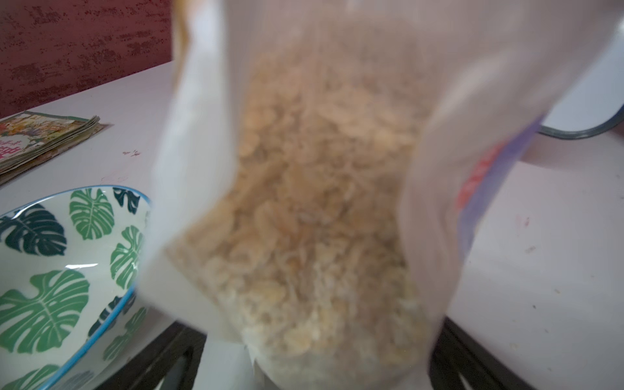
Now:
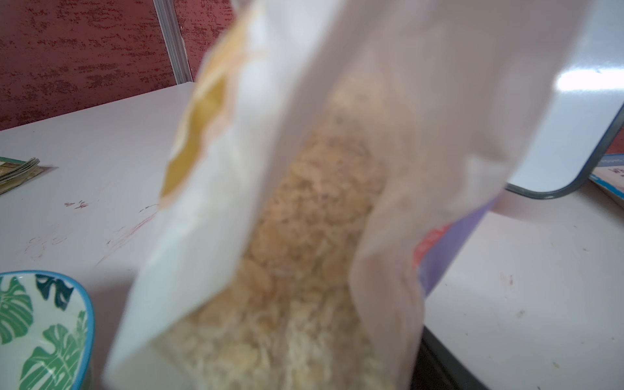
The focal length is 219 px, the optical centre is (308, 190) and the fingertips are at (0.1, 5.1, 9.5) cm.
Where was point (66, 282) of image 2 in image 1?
[134, 193]
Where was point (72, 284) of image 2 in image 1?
[139, 194]
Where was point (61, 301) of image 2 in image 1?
[132, 207]
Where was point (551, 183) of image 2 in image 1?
[585, 122]
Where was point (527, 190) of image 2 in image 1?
[558, 131]
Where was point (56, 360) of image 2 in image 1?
[132, 253]
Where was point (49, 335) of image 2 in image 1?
[125, 234]
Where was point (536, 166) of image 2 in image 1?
[572, 106]
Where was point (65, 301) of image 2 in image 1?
[135, 207]
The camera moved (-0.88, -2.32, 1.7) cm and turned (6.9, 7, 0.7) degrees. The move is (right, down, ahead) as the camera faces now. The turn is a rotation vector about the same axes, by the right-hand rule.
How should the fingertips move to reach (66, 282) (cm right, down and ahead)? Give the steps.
Match in image 1: (134, 193)
Lens distortion: small, but non-square pixels can throw off triangulation
Depth ≈ 10.7 cm
Right of the camera ≈ -11.8 cm
Down from the camera ≈ 4.2 cm
From the fingertips = (right, down, depth) − fingertips = (-11.8, 4.2, 10.7) − (0.1, 5.1, 9.5) = (-11.9, -0.9, 1.2) cm
Would closing now pinch that exact spot? no
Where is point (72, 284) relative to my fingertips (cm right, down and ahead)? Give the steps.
Match in image 1: (139, 194)
Lens distortion: small, but non-square pixels can throw off triangulation
Depth ≈ 10.6 cm
Right of the camera ≈ -11.4 cm
Down from the camera ≈ 4.2 cm
From the fingertips = (right, down, depth) − fingertips = (-11.4, 4.2, 10.6) − (0.1, 5.1, 9.5) = (-11.5, -0.9, 1.1) cm
Would closing now pinch that exact spot? no
